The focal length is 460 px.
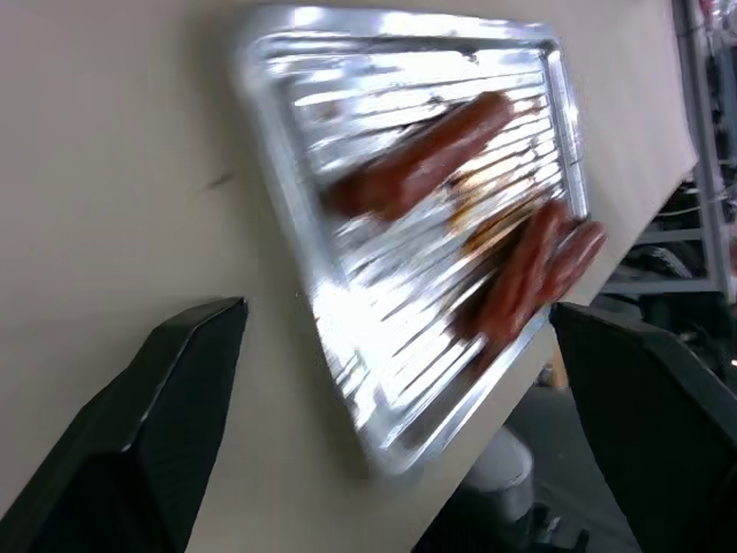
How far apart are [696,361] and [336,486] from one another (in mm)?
92

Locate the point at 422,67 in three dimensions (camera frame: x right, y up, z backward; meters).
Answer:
(0.019, 0.076, -0.162)

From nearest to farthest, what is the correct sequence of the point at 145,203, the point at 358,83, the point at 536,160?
1. the point at 145,203
2. the point at 358,83
3. the point at 536,160

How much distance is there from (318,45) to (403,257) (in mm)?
70

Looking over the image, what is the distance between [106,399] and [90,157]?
5.2 cm

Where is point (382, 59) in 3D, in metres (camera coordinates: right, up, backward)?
(0.005, 0.072, -0.148)

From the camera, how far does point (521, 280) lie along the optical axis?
17.5cm

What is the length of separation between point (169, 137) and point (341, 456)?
92mm

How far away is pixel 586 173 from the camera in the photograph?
25.6cm

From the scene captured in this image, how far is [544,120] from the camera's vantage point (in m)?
0.23

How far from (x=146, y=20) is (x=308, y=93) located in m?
0.04

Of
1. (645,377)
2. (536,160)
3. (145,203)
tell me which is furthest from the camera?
(536,160)

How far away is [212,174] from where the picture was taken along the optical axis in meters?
0.10

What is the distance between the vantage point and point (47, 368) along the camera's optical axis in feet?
0.27

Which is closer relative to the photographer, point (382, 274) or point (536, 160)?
point (382, 274)

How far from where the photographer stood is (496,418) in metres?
0.18

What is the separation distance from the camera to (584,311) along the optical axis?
0.09 meters

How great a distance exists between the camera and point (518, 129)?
8.27 inches

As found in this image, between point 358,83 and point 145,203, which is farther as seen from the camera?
point 358,83

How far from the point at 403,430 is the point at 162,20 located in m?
0.13

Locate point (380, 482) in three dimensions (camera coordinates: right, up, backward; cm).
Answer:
(0.4, -6.2, -13.6)

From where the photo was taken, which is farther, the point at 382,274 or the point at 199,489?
the point at 382,274

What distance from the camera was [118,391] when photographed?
2.44 inches
